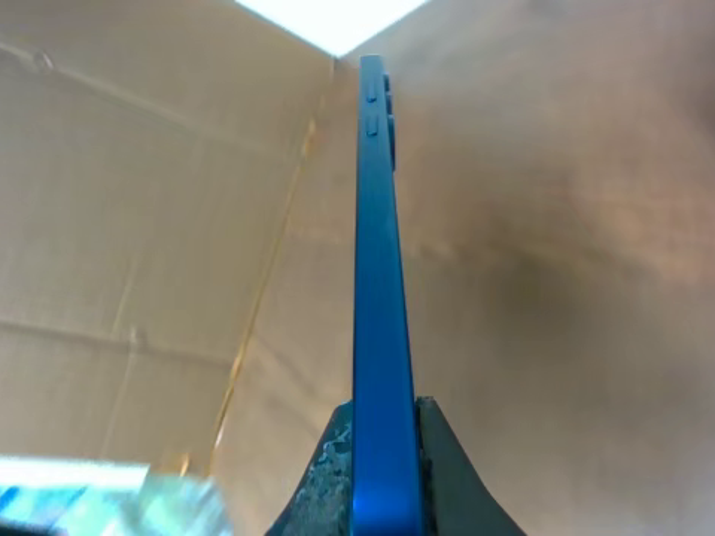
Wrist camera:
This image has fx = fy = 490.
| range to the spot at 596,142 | 33.3 cm |
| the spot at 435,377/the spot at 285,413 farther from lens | The spot at 285,413 |
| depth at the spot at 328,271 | 66.3 cm |
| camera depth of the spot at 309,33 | 82.5 cm |
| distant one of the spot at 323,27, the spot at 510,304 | The spot at 323,27 |
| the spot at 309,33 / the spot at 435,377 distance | 66.0 cm |
